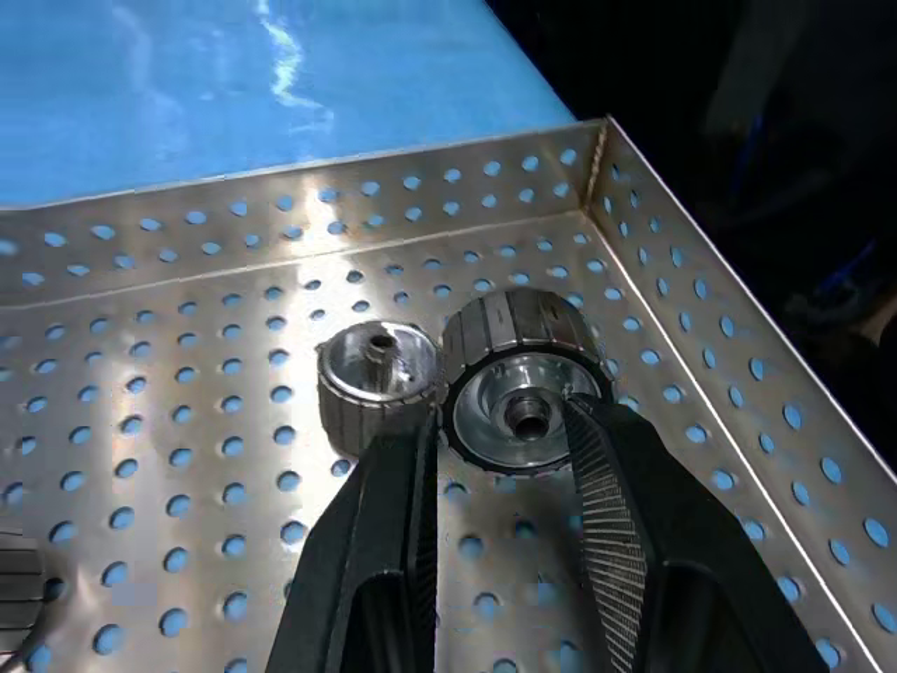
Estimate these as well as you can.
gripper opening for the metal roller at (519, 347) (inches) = 1.3
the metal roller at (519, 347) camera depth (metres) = 0.109
